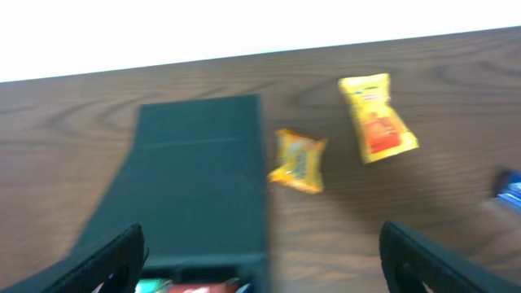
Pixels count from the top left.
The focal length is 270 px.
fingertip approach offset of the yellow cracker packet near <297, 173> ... 22 centimetres
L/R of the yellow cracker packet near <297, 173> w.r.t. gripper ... right
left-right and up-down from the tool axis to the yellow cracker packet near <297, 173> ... 5 centimetres right and 10 centimetres down
